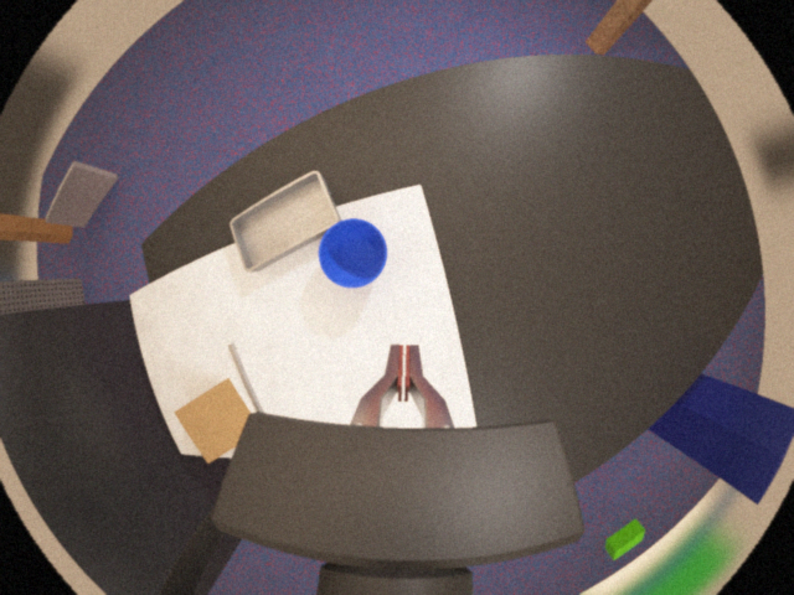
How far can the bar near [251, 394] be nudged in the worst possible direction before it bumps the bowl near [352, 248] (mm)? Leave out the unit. 212
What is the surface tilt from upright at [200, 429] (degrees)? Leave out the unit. 61
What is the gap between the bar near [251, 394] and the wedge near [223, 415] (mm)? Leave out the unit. 13
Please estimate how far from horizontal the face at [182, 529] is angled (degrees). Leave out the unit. 90
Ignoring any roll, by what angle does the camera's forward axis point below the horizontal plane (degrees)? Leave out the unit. 86
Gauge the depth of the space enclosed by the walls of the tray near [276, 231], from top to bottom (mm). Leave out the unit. 22
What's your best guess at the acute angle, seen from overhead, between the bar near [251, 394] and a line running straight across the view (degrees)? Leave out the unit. 70
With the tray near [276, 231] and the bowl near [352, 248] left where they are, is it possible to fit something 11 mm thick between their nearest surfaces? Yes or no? No
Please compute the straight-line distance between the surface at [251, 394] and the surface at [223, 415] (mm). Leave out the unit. 76
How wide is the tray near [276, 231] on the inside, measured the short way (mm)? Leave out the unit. 82
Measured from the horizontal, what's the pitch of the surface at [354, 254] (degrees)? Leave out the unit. 0
